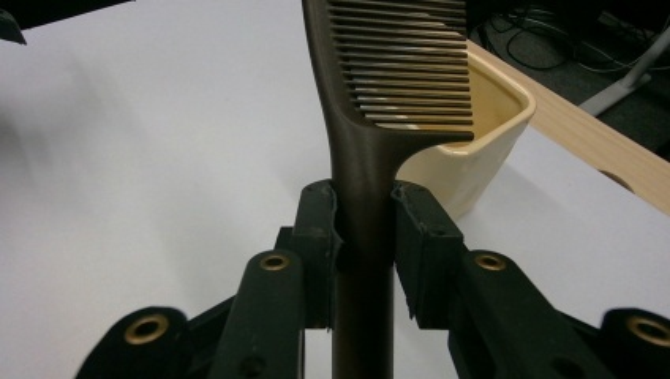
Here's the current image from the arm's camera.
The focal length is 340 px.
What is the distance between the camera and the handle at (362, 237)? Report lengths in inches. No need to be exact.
4 in

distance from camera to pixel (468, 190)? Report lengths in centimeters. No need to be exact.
22 cm

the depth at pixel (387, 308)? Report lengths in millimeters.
96 mm

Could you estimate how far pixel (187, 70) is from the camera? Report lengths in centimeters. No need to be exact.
39 cm

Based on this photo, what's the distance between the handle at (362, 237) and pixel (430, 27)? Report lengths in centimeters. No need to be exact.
7 cm

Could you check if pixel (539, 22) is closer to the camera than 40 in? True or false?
False

